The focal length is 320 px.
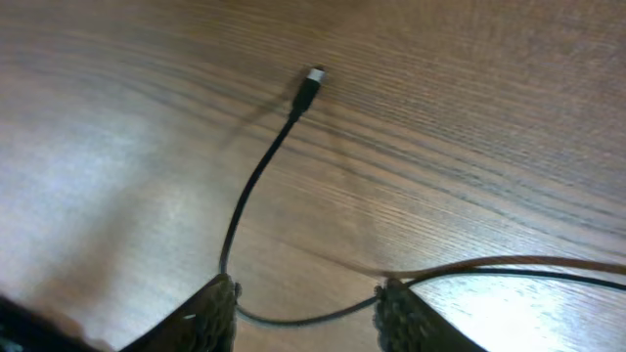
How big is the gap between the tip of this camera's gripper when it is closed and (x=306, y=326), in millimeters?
179

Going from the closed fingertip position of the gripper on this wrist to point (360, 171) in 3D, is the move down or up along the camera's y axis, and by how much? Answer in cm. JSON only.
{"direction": "up", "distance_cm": 3.7}

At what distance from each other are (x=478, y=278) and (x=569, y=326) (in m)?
0.057

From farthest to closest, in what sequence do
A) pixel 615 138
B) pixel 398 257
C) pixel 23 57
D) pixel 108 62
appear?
pixel 23 57 > pixel 108 62 > pixel 398 257 > pixel 615 138

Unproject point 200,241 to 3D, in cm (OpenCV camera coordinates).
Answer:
(-9.0, 5.4, 25.8)

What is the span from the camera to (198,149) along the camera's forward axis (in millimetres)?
228

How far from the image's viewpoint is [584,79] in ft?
0.483

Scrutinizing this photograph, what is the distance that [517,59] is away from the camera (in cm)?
15.2

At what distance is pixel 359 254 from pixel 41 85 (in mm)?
286

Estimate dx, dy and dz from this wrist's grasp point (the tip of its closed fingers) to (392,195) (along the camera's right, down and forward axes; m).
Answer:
(0.051, -0.023, 0.100)

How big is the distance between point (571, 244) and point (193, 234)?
0.254 metres

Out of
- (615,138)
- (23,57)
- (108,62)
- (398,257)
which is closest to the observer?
(615,138)

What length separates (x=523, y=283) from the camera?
0.187 m

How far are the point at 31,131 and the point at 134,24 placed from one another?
0.517 feet

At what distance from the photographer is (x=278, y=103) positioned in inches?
7.78

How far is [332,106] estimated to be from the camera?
0.188 meters

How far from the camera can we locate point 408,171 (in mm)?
187

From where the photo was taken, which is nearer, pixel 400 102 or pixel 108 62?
pixel 400 102

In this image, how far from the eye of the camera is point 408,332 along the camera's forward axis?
73 mm

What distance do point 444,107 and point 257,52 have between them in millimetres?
112

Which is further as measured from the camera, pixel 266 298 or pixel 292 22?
pixel 266 298

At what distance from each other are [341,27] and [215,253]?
0.629 ft

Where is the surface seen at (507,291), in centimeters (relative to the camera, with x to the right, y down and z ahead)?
(12.0, 7.1, 19.2)

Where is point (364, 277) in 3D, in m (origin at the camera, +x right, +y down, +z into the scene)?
(0.038, 0.071, 0.220)

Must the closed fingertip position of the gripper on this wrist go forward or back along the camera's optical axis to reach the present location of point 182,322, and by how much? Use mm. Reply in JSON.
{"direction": "back", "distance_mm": 31}

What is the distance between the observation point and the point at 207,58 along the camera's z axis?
20.3 cm

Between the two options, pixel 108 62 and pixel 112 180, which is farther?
pixel 112 180
